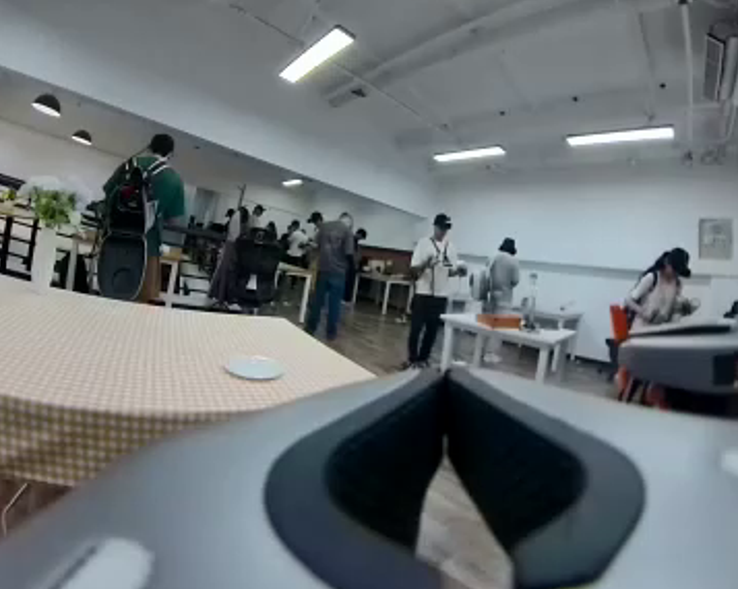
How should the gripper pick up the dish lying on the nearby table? It should grasp the dish gently by its rim and keep it level while lifting.
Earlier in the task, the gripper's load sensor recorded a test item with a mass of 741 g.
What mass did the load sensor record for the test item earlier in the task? 741 g
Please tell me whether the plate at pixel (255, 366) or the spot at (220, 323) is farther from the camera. The spot at (220, 323) is the more distant one.
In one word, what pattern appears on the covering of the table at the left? Checkered
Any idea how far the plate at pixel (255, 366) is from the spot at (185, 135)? Looks like 4.01 m.
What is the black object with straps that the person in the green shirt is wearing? It is a backpack.
